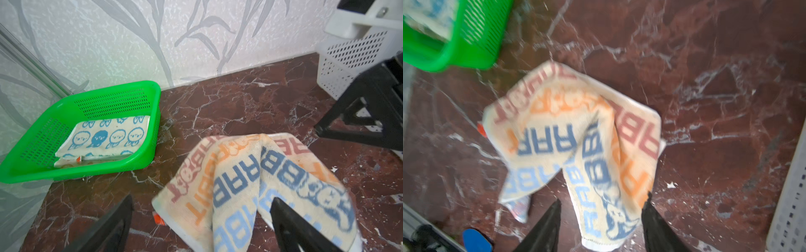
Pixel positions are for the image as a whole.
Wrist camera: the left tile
**How far from the tips of my gripper is the orange tag located at [78, 160]? Report lengths in m. Tell me briefly.**
Around 0.434 m, I'd say.

**remaining end effector advance to the striped towel located at [250, 179]? Report lengths in m. Tell me briefly.**
That'd be 0.130 m.

**To grab the striped towel located at [250, 179], do I steer left or right? Tell me briefly.**
Right, as far as I can tell.

